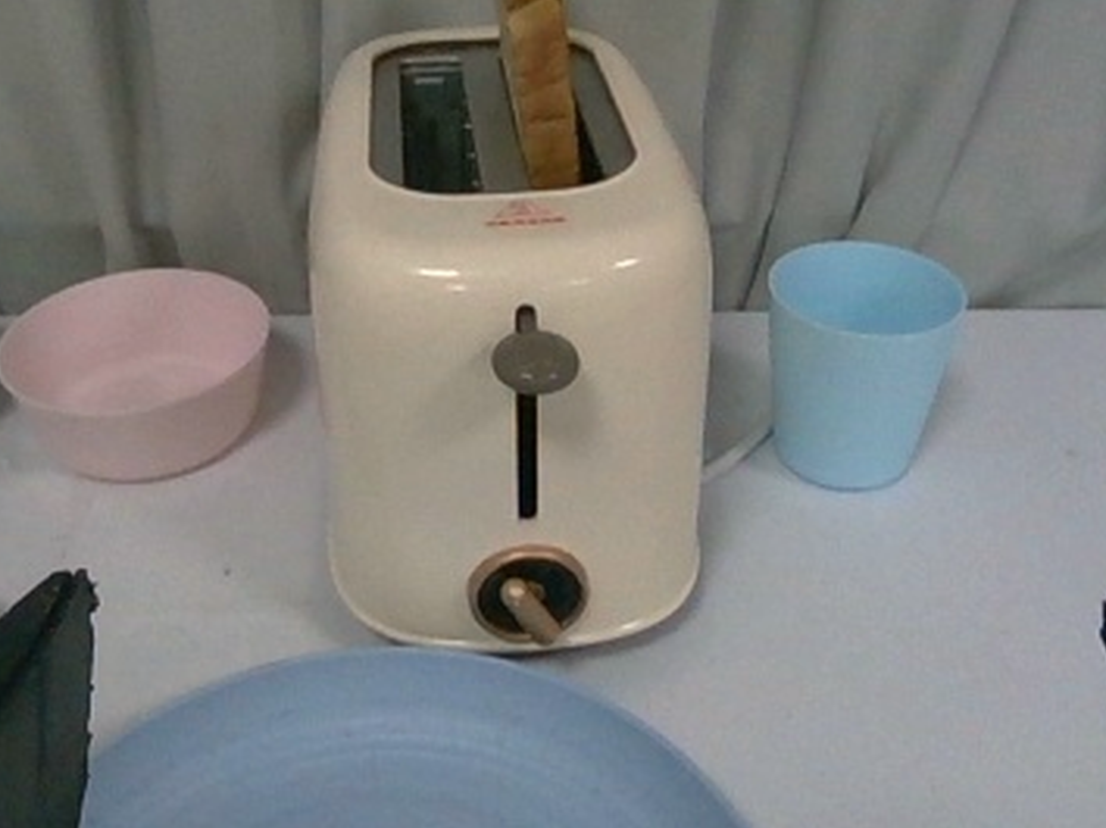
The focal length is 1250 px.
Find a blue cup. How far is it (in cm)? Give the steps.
Pixel: (863, 407)
Endpoints: (868, 242), (868, 485)
Size in pixels = 485 - 242 = 243 px
Actual size ≈ 10.2 cm
Depth = focal length · actual size / size in pixels = 1250 · 10.2 / 243 = 52.5 cm
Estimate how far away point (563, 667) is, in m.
0.435
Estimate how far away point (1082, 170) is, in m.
0.578
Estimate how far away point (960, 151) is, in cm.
57.3
